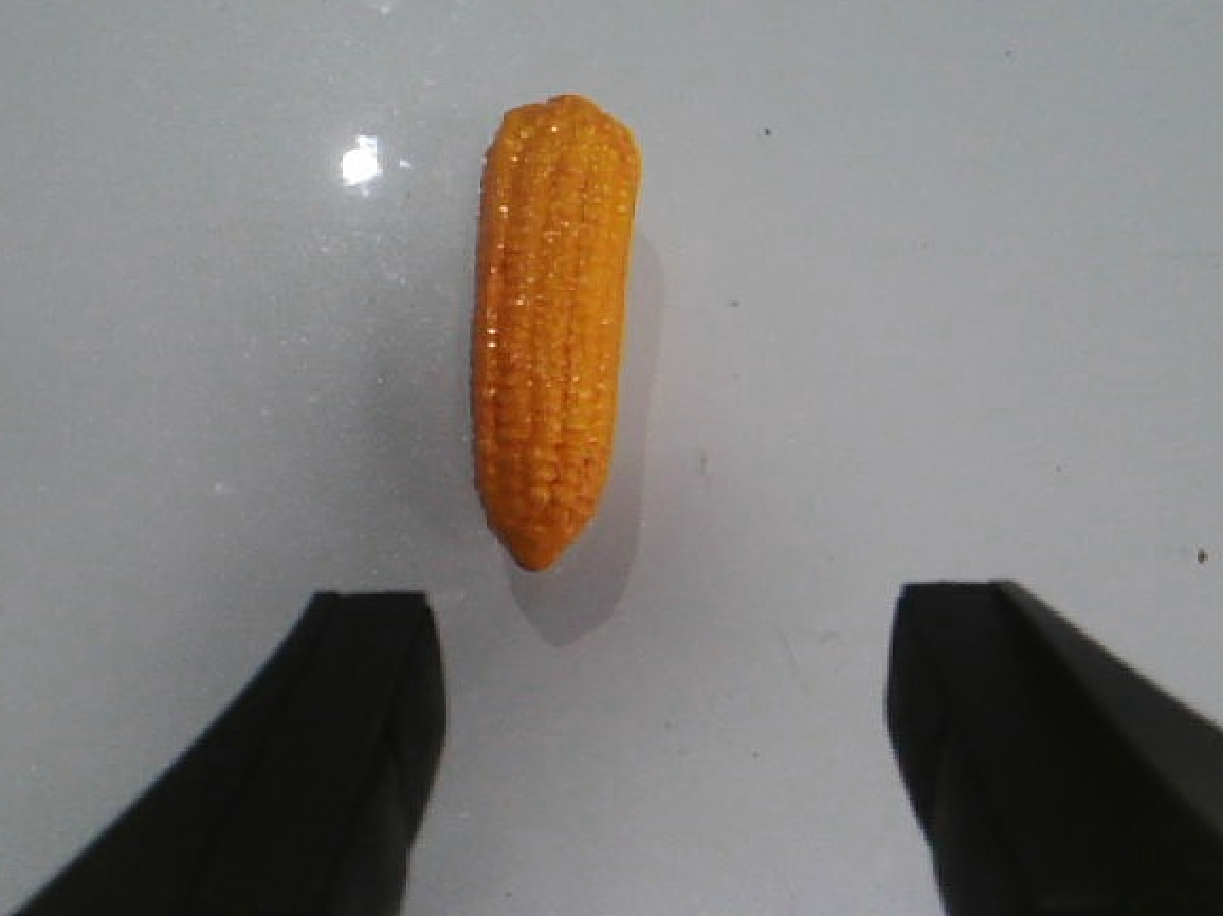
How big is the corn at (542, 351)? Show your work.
Physical size ≈ 13.6 cm
Endpoints: (521, 566), (569, 95)
Size in the image = sqrt((569 - 521)^2 + (566 - 95)^2) = 473 px
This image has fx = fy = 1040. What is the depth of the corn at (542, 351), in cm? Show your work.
Depth = focal length * physical size / size in the image = 1040 * 13.6 / 473 = 29.9 cm
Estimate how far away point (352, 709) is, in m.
0.090
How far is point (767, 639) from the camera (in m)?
0.298
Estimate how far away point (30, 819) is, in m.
0.267
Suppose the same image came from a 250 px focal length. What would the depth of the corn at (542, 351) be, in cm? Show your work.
Depth = focal length * physical size / size in the image = 250 * 13.6 / 473 = 7.2 cm
